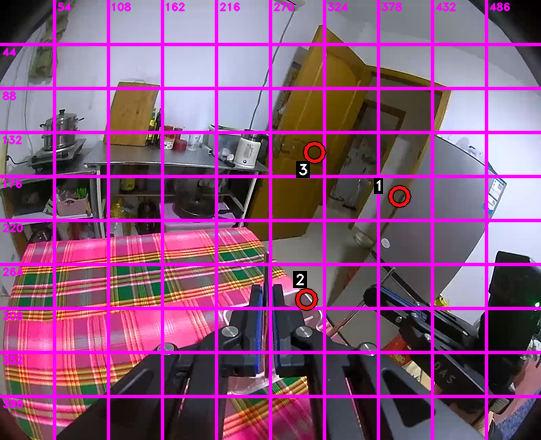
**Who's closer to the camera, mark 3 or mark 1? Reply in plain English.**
I'd say mark 3.

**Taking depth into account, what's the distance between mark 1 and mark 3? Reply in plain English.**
I'd say 158.0 cm.

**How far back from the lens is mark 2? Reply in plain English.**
Roughly 33.4 cm.

